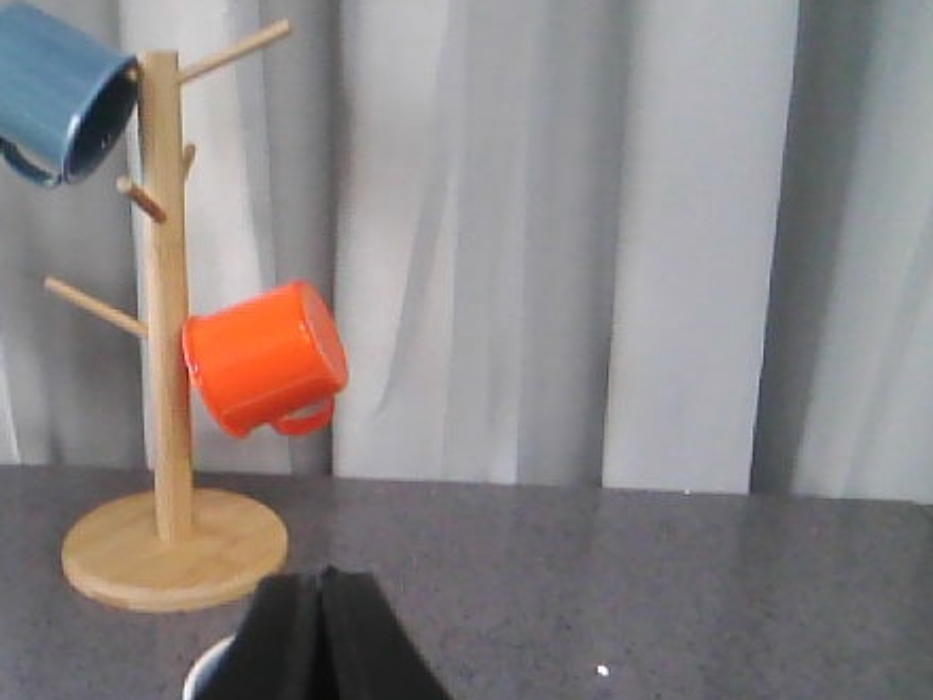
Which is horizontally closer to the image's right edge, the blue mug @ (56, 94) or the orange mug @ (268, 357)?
the orange mug

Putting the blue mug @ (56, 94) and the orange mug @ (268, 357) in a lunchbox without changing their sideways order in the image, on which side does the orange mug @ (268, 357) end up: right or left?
right

